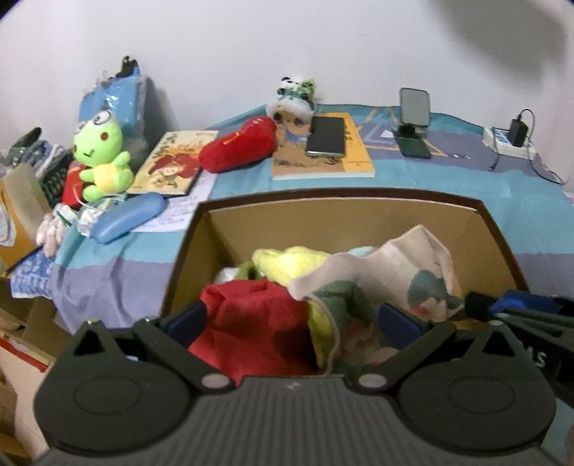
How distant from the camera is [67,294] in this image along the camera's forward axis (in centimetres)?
31.7

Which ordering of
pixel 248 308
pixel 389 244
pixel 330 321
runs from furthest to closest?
pixel 389 244 → pixel 248 308 → pixel 330 321

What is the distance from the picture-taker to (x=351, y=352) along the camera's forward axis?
0.19 metres

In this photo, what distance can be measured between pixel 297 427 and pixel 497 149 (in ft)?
2.33

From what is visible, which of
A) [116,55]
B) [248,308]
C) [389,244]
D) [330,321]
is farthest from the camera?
[116,55]

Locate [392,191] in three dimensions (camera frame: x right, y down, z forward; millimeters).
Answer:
(101, -47, 258)

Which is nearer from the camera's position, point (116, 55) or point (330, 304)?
point (330, 304)

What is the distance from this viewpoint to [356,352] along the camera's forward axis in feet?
0.61

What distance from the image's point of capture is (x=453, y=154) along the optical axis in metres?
0.48

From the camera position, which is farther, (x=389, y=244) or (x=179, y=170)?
(x=179, y=170)

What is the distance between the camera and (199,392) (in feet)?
0.17

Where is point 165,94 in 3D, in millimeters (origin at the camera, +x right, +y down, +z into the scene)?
(-319, -355, 541)

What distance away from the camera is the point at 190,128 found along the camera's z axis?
622mm

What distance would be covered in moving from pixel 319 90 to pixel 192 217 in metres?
0.47

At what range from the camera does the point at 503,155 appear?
1.588 feet

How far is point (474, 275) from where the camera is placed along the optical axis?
10.00 inches

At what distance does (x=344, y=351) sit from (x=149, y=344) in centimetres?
15.3

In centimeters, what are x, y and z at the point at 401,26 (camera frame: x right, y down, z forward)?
(22.7, -44.3, 39.6)

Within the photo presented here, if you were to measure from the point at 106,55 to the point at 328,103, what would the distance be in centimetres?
59.0

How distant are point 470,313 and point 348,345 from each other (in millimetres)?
113

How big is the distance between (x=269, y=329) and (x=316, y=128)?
1.475ft

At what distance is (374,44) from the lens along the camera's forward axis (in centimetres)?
44.2

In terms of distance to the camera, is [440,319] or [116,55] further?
[116,55]
